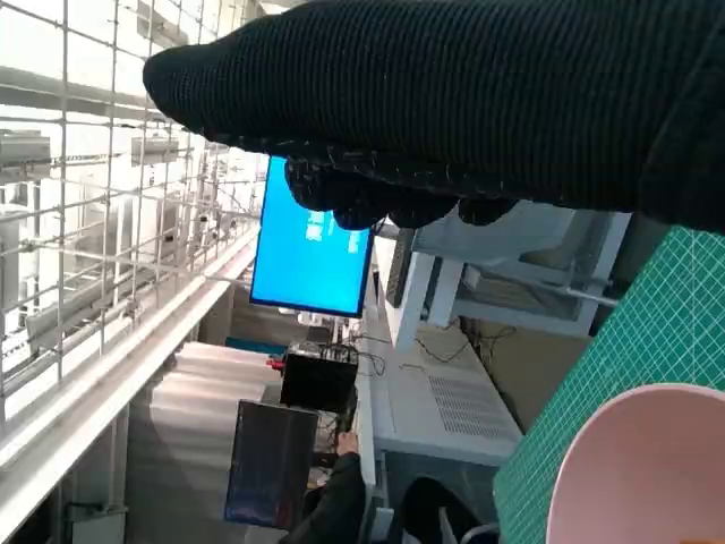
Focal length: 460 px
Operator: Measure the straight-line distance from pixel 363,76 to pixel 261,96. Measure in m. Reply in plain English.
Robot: Close to 0.02 m.
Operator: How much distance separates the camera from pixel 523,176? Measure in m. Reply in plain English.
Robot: 0.06 m, roughly.
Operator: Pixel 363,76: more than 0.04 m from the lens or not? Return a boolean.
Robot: True
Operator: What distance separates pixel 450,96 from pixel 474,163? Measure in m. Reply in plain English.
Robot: They're about 0.01 m apart.
